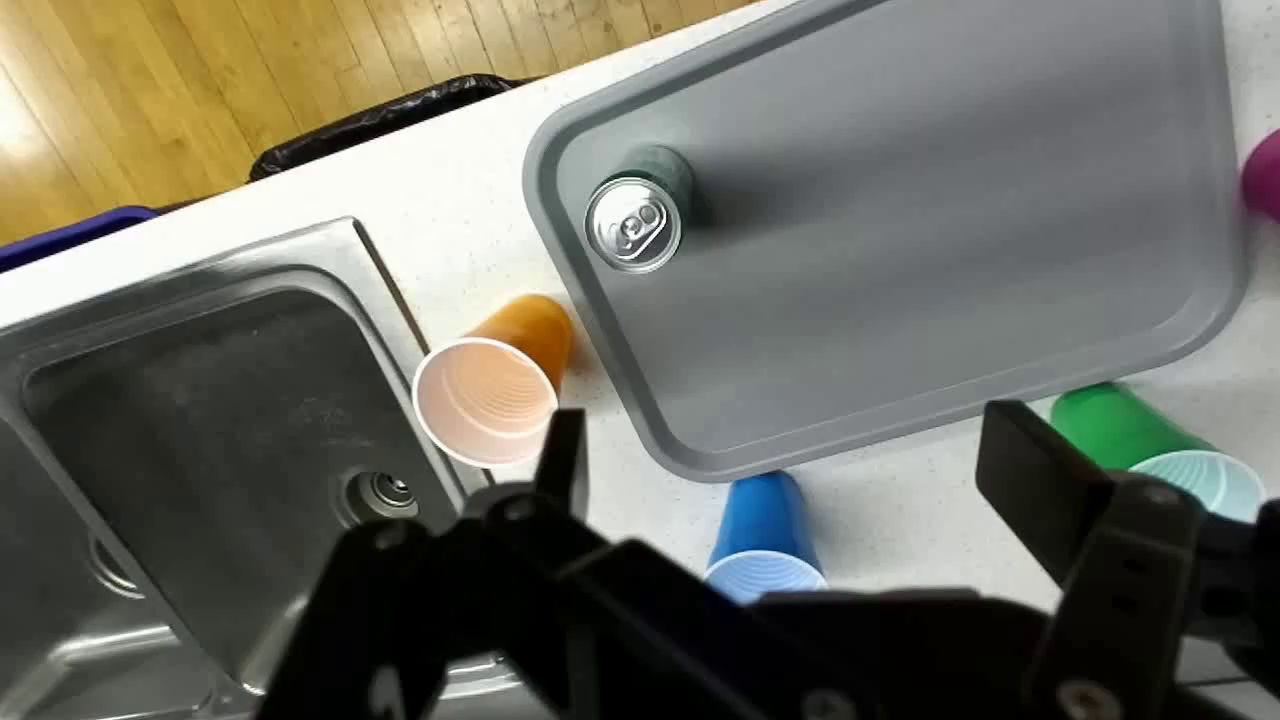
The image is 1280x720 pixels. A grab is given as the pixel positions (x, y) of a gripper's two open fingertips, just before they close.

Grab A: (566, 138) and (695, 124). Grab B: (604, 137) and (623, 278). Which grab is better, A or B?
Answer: B

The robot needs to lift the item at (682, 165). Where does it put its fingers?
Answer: [[581, 179], [699, 241]]

